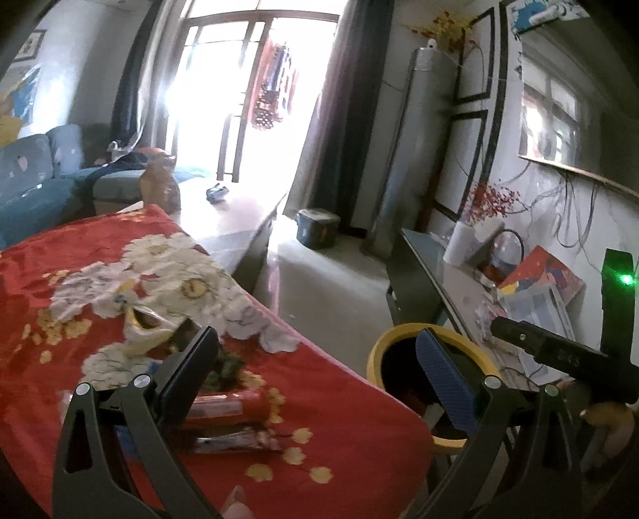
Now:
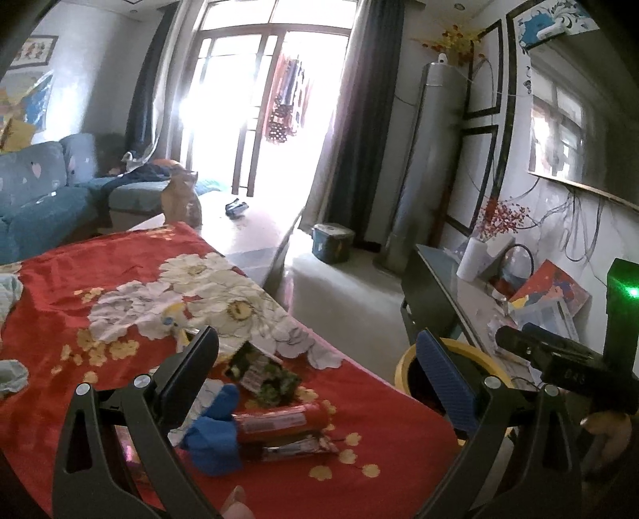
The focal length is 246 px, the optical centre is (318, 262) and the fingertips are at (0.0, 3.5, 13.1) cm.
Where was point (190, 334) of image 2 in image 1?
[138, 312]
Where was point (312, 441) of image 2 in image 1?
[250, 435]
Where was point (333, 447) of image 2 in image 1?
[274, 443]
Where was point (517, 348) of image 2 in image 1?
[509, 335]
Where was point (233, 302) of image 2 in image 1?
[188, 279]
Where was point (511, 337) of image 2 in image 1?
[504, 325]
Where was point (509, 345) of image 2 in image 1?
[501, 332]
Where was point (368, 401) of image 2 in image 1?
[325, 391]
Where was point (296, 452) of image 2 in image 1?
[229, 446]
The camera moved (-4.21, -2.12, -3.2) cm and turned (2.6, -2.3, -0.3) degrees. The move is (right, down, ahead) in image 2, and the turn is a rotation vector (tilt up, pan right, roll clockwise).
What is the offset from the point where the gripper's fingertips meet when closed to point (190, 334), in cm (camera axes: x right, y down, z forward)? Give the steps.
In image 1: (138, 312)
Lens distortion: too large to triangulate
Estimated depth ≈ 25.5 cm
Right of the camera ≈ -15.2 cm
Down from the camera ≈ 8.7 cm
From the fingertips = (right, down, depth) − fingertips = (-15.2, 8.7, 25.5) − (0.0, 3.5, 13.1) = (-15.2, 5.2, 12.4) cm
Between the fingers? no
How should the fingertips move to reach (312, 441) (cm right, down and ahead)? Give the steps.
In image 1: (250, 435)
Lens distortion: too large to triangulate
Estimated depth ≈ 17.7 cm
Right of the camera ≈ -0.5 cm
Down from the camera ≈ 16.1 cm
From the fingertips = (right, down, depth) − fingertips = (-0.5, 16.1, 17.7) − (0.0, 3.5, 13.1) = (-0.5, 12.6, 4.6) cm
Between the fingers? no
